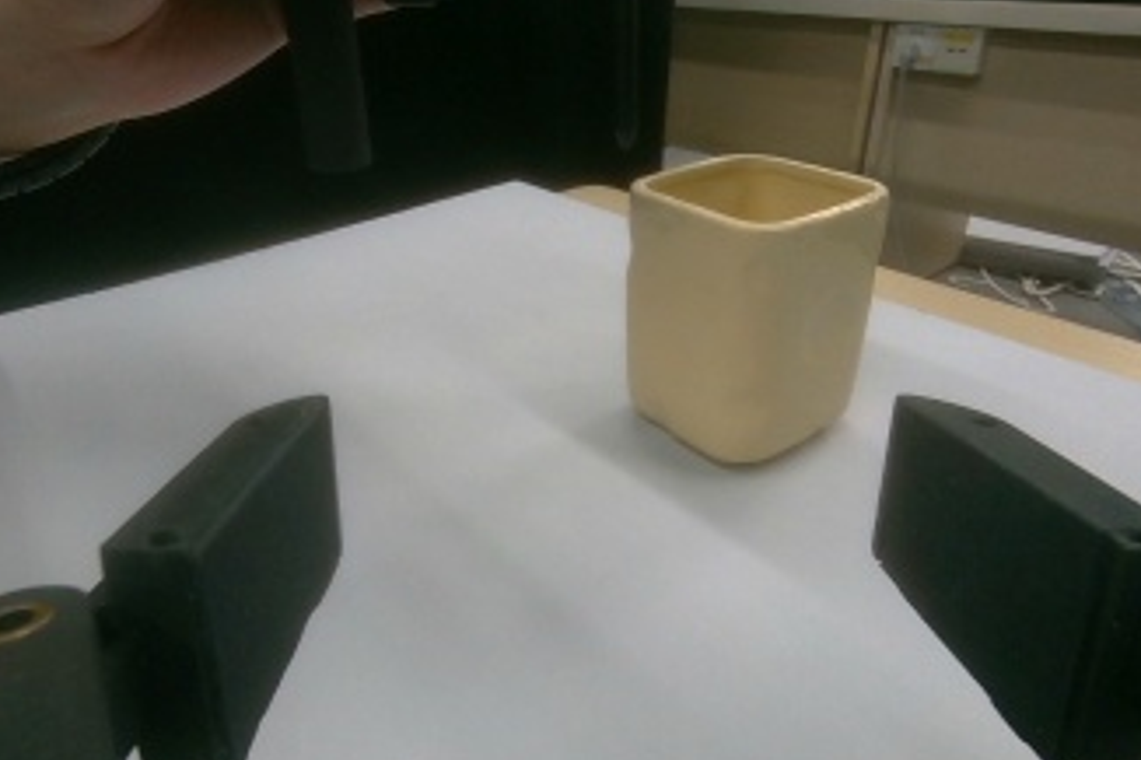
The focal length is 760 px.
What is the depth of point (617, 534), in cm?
29.7
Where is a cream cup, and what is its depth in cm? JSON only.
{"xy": [754, 302], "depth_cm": 28.3}
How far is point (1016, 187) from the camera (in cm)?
143.4
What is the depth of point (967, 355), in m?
0.408
